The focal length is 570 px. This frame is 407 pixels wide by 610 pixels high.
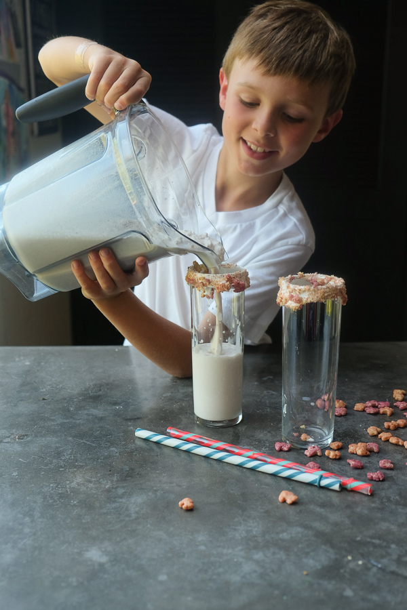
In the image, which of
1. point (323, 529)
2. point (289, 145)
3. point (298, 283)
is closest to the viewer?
point (323, 529)

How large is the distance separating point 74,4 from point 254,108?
141 cm

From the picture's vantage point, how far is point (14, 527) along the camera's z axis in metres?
0.59

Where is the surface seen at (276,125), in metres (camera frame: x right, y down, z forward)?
(0.14, -0.35, 1.09)

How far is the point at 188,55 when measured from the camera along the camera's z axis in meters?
2.15

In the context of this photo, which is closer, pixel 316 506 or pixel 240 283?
pixel 316 506

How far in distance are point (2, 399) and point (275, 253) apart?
61 cm

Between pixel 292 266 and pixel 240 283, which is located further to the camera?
pixel 292 266

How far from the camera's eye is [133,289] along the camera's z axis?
1.81 meters

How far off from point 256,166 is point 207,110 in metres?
1.14

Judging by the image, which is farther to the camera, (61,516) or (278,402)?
(278,402)

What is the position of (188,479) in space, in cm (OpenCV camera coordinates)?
(-2, 21, 68)

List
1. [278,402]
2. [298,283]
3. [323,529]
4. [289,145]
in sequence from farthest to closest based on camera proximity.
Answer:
[289,145] → [278,402] → [298,283] → [323,529]

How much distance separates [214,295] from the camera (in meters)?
0.78

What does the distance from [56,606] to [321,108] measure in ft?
3.27

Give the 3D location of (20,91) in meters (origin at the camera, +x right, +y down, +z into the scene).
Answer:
(-0.64, -0.75, 1.99)

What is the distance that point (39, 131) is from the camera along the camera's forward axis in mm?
2094

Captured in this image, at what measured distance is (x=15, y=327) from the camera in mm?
1965

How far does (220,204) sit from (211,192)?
0.03 m

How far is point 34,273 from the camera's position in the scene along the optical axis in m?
0.82

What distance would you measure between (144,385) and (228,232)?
45 centimetres

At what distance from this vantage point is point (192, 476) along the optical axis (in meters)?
0.69

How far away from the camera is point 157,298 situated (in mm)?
1345
